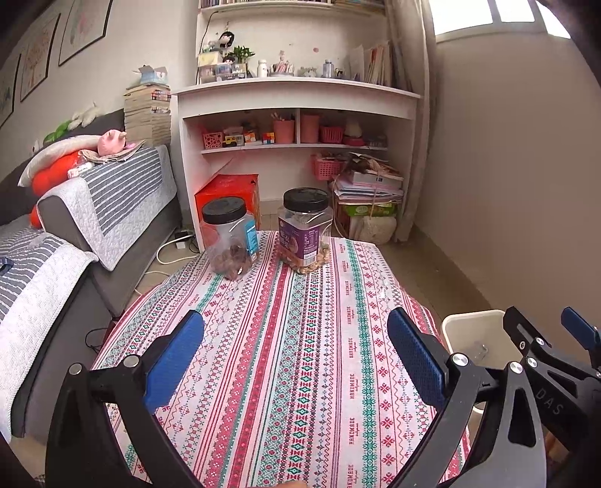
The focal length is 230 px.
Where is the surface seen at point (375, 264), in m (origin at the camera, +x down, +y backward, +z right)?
(0.037, -0.535, 0.191)

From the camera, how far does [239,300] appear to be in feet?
1.44

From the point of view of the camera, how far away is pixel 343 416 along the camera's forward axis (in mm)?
247

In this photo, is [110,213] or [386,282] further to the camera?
[110,213]

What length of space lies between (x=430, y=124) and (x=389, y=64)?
1.188ft

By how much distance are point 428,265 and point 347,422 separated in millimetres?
906

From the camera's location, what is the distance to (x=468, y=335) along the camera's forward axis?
0.39 metres

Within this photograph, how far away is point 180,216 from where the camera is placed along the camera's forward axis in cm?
124.8

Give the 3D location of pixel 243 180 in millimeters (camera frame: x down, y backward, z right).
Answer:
(-339, -1101, -263)

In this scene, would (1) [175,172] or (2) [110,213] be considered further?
(1) [175,172]

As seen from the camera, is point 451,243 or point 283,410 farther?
point 451,243

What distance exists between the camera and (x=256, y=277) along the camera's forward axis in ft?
1.63

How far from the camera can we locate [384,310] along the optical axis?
411 millimetres

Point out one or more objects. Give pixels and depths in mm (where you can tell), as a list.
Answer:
- grey sofa [113,225]: 614 mm
- patterned tablecloth [293,375]: 307 mm
- red box [229,192]

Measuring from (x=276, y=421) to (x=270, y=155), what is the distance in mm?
1240

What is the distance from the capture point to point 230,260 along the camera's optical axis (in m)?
0.48

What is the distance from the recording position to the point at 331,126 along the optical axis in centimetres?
104.5

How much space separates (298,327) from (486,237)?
756 mm
